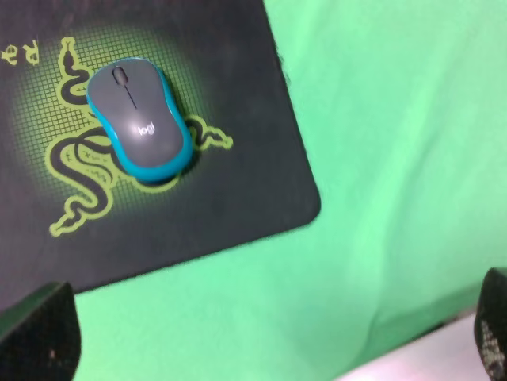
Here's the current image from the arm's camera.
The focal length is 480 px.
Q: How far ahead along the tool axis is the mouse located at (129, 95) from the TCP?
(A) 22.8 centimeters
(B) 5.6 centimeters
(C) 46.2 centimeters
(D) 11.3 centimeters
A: A
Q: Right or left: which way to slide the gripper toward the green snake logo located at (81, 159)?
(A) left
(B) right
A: A
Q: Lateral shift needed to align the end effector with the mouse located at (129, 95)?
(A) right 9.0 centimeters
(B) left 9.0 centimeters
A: B
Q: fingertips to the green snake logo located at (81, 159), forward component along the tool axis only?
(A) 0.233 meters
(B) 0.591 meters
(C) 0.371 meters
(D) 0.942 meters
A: A
